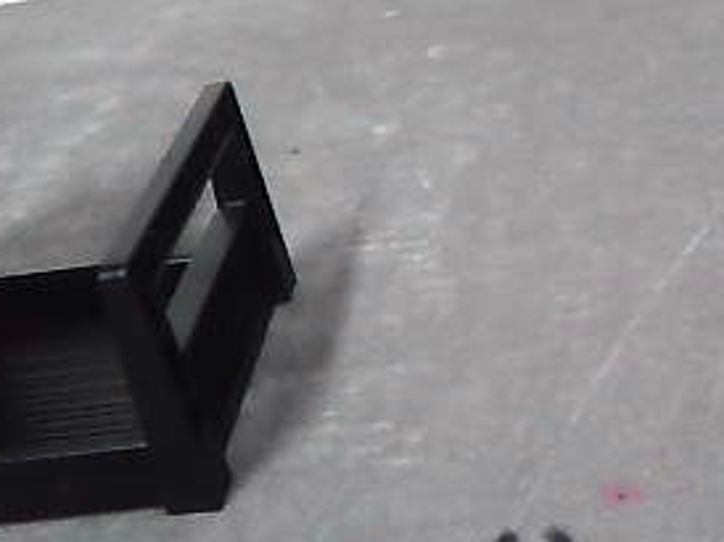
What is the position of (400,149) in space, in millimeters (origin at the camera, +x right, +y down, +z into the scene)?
(16, -52, 513)

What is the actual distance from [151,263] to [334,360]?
89mm

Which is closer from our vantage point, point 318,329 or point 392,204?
point 318,329

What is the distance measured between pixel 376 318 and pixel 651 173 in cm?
12.4

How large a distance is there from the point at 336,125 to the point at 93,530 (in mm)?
255

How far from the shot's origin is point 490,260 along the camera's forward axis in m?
0.42

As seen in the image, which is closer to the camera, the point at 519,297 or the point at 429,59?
the point at 519,297

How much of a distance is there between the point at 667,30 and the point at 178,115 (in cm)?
23.9

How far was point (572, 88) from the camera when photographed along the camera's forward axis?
0.53 metres

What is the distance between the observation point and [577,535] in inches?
11.59

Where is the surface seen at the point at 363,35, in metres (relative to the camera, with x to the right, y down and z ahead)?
(0.001, -0.124, 0.641)

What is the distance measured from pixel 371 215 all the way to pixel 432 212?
0.03 m

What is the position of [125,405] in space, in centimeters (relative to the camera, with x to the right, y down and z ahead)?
(-7.3, 4.3, 38.6)

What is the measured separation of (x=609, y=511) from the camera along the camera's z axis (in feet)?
0.98

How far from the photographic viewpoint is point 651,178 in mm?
440

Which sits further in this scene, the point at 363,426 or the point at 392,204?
the point at 392,204

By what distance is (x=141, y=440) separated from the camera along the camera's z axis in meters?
0.34

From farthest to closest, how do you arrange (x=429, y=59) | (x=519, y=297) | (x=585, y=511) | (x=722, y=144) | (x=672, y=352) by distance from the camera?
(x=429, y=59) > (x=722, y=144) > (x=519, y=297) > (x=672, y=352) > (x=585, y=511)

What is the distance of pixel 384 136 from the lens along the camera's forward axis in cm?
52.7

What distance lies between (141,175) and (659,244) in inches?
9.77

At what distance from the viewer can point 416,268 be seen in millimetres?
426

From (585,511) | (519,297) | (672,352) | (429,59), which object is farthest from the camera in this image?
(429,59)

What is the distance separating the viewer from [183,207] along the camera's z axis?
0.34 m
